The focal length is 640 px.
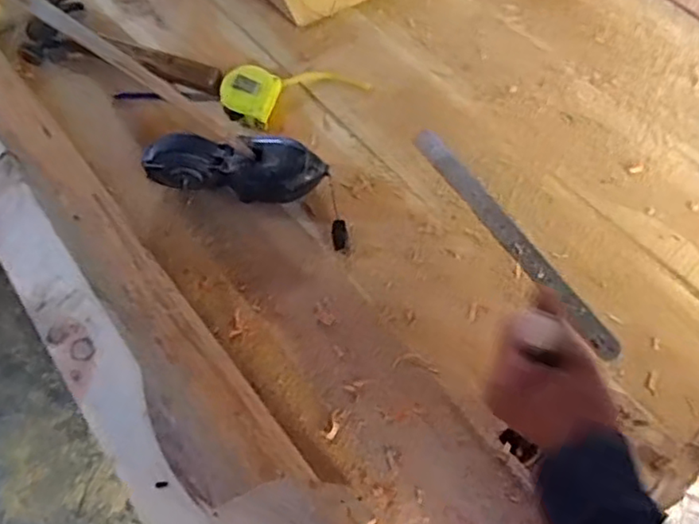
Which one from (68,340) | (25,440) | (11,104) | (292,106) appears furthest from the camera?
(25,440)

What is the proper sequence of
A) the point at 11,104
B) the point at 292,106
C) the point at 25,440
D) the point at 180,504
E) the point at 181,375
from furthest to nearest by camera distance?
1. the point at 25,440
2. the point at 292,106
3. the point at 11,104
4. the point at 181,375
5. the point at 180,504

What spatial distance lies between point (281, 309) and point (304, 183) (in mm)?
141

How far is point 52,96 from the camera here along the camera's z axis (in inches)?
31.03

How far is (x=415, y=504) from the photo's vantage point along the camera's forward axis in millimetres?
599

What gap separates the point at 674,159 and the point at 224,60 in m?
0.566

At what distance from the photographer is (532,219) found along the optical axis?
722mm

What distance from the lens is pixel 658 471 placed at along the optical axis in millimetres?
616

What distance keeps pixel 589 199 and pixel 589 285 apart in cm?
10.5

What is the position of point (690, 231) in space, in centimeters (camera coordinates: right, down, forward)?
(38.2, -3.4, 72.3)

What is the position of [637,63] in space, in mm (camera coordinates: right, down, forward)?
(367, -254, 820)

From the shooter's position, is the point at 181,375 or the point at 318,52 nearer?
the point at 181,375

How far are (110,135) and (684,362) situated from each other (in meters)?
0.691

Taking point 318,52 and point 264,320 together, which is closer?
point 264,320

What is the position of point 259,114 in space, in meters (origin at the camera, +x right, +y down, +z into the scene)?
(-0.107, -0.176, 0.755)

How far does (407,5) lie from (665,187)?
15.80 inches

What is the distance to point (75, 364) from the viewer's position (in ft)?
1.449

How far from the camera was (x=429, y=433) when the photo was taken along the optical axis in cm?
62.6

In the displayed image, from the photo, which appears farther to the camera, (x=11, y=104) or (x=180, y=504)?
(x=11, y=104)

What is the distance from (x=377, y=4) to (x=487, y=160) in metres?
0.276

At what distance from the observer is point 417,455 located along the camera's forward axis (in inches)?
24.35

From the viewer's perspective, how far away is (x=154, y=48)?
0.825 metres

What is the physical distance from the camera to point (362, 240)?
70.5 cm
